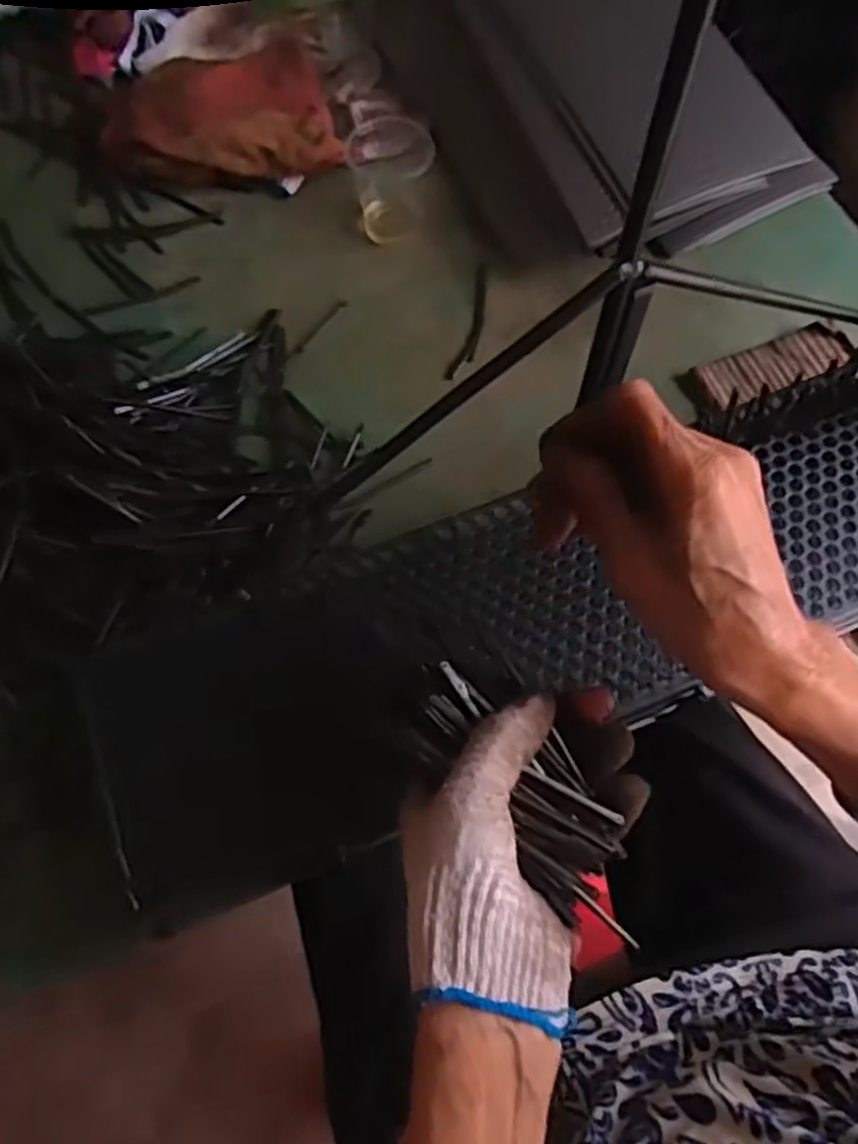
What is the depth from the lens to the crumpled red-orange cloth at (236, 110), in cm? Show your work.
Edges: (103, 149), (326, 99)
Physical size across the view ≈ 19.4 cm
Size in pixels = √((326 - 103)² + (149 - 99)²) = 229 px
Focal length ≈ 770 px
Distance from the camera = focal length × physical size / size in pixels = 770 × 19.4 / 229 = 65.2 cm
